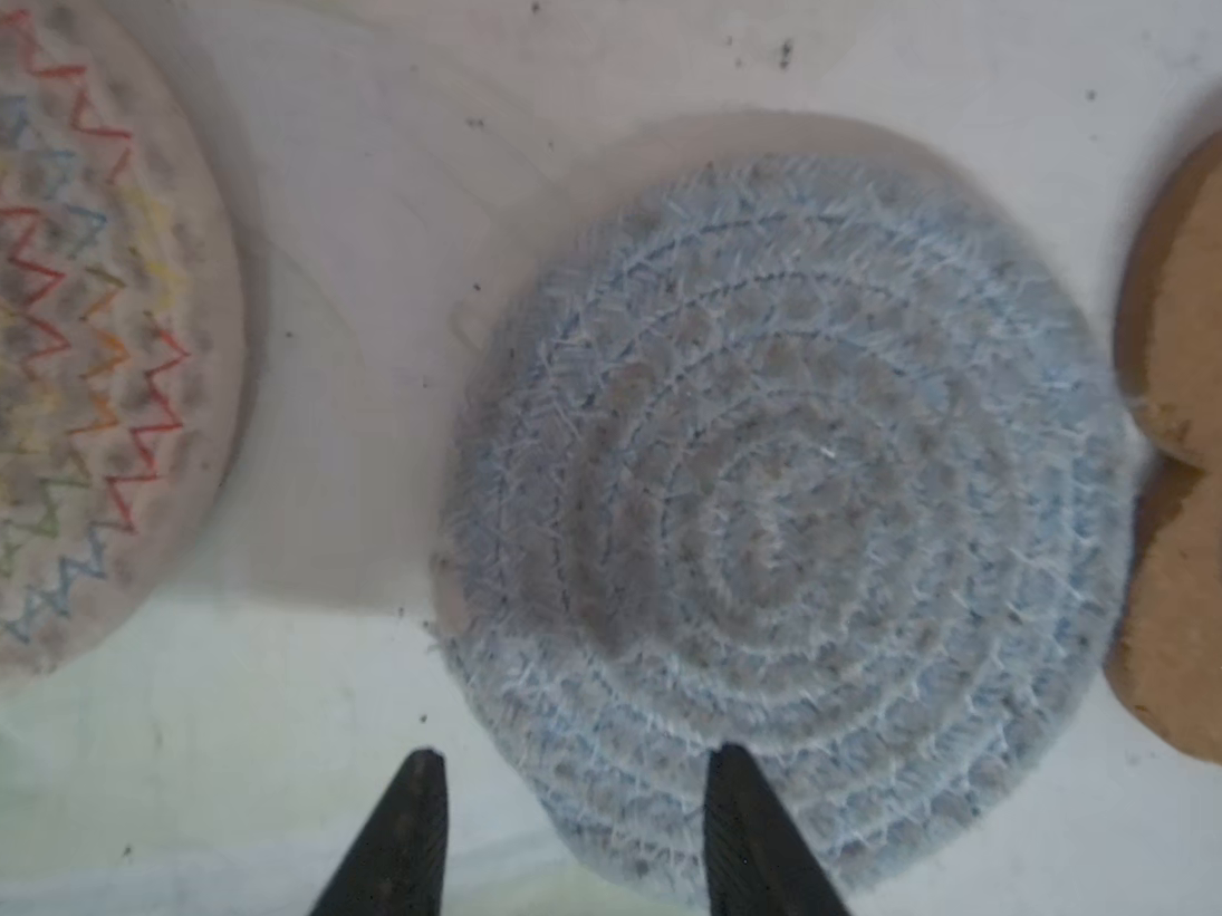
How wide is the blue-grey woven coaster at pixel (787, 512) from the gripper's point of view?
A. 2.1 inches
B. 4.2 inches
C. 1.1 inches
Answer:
B.
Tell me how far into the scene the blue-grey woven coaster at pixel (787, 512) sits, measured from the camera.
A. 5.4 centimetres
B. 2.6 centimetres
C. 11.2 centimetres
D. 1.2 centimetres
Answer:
C.
